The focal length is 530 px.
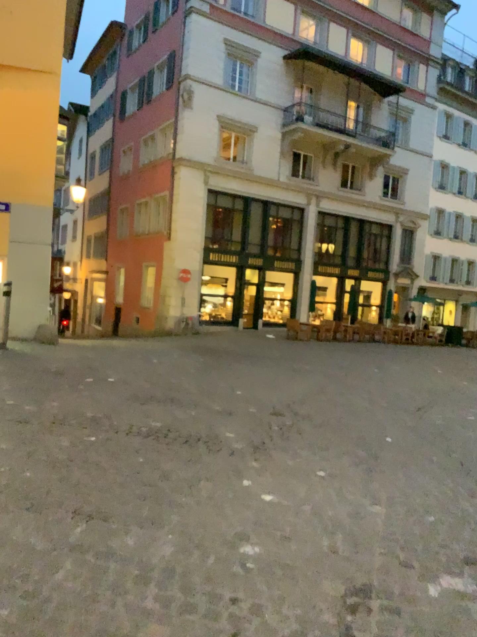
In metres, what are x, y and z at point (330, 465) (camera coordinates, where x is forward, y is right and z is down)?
(4.10, 0.72, 1.19)

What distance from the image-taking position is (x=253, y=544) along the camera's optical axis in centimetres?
274

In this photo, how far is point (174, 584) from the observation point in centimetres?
233

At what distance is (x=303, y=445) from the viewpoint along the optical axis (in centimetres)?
455

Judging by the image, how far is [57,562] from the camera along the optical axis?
242cm

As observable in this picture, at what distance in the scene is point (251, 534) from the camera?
2850mm

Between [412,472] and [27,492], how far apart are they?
2714 millimetres

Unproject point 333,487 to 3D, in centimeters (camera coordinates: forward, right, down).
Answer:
(364, 65, 121)

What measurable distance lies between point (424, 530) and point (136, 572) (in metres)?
1.66

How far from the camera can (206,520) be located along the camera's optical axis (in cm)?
298

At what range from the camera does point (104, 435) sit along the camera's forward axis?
14.4ft

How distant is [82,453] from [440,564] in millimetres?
2511

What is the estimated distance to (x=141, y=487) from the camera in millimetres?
3359

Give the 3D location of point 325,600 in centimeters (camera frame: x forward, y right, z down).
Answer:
(231, 38, 125)

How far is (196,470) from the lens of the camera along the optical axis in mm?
3760
